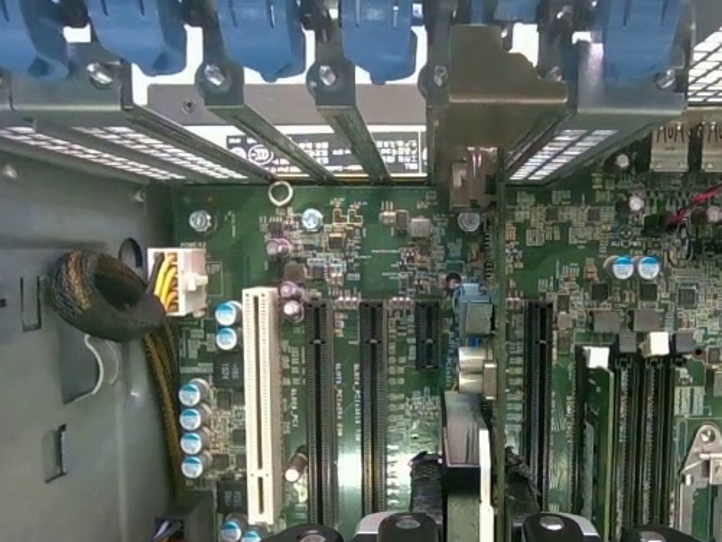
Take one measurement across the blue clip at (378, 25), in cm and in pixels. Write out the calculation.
True size ≈ 1.1 cm
Opposite edges: (341, 28), (412, 24)
Size in the image = √((412 - 341)² + (28 - 24)²) = 71 px
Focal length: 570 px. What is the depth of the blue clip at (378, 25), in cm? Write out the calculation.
Distance from the camera = focal length × true size / size in the image = 570 × 1.1 / 71 = 8.8 cm
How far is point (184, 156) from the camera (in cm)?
15.4
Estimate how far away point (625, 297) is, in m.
0.215
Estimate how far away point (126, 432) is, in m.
0.192
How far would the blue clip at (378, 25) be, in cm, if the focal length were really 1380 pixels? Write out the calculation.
Distance from the camera = focal length × true size / size in the image = 1380 × 1.1 / 71 = 21.4 cm
